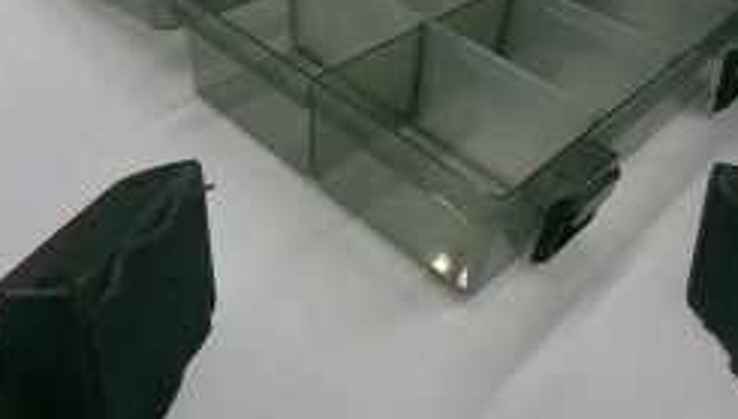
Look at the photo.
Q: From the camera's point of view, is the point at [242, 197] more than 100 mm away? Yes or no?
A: yes
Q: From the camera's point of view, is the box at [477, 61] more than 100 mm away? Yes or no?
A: yes
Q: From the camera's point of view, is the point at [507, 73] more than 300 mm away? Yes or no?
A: no
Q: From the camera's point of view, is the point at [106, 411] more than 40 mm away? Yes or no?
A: yes
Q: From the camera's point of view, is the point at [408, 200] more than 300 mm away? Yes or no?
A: no
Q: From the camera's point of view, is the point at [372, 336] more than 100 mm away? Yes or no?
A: yes
